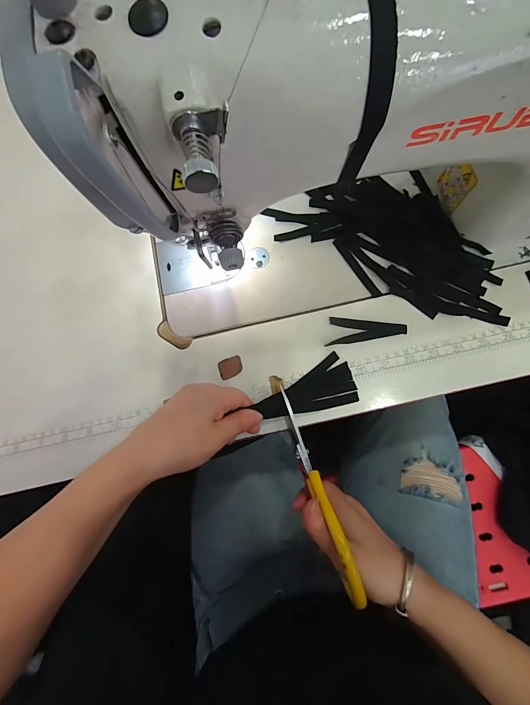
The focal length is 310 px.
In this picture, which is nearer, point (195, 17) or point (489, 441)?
point (195, 17)

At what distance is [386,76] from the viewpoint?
11.8 centimetres

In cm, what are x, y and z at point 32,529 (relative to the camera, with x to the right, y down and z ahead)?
(-15.1, 11.5, 22.6)

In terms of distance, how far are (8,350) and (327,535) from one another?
1.263 feet

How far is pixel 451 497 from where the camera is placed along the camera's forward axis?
0.449 m

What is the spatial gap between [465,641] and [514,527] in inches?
16.58

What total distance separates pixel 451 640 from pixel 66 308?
45.9cm

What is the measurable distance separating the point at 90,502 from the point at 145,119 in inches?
9.04

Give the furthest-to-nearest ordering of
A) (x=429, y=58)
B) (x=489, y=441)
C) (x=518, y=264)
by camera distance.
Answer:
(x=489, y=441) > (x=518, y=264) > (x=429, y=58)

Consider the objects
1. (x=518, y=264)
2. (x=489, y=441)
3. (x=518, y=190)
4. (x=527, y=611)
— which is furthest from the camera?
(x=527, y=611)

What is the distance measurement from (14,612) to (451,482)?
0.497 metres

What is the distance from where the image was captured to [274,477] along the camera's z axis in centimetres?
51.1

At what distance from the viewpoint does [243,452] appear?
19.71 inches

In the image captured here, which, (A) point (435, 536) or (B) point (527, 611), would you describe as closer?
(A) point (435, 536)

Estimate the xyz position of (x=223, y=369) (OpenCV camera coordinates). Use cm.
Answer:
(-4.1, 1.7, 33.2)

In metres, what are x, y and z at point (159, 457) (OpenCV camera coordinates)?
(-0.073, 0.073, 0.232)

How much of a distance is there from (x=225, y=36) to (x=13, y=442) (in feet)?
1.307

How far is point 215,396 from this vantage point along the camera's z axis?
10.63 inches

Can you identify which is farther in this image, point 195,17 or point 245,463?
point 245,463

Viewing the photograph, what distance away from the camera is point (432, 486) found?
0.449 m

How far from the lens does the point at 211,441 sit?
25.1 centimetres

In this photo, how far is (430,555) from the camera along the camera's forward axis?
0.417 metres

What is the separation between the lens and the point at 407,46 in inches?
4.42
